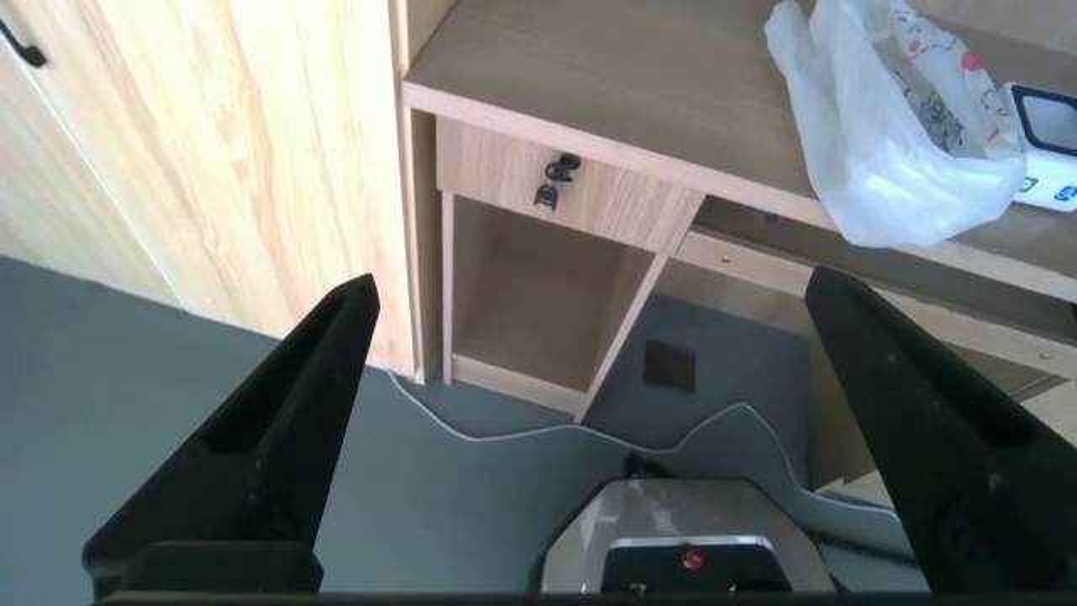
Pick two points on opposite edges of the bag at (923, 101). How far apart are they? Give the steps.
True span: about 19.8 cm
Edge pixels: (801, 140), (990, 80)
Apparent span = sqrt((990 - 801)^2 + (140 - 80)^2) = 198 px
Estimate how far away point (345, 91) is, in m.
0.548
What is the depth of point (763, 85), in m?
0.615
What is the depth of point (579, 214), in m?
0.623
